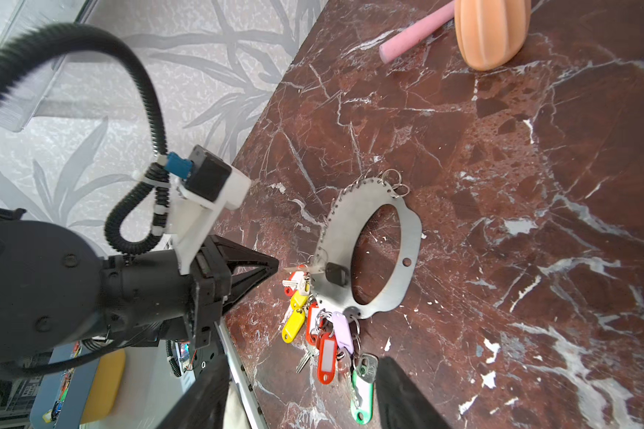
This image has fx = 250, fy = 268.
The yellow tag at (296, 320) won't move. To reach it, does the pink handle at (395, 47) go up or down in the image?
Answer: Down
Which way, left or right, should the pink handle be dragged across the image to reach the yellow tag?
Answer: Left
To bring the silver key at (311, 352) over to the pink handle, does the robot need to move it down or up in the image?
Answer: Up
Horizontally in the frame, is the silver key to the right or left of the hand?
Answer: Right
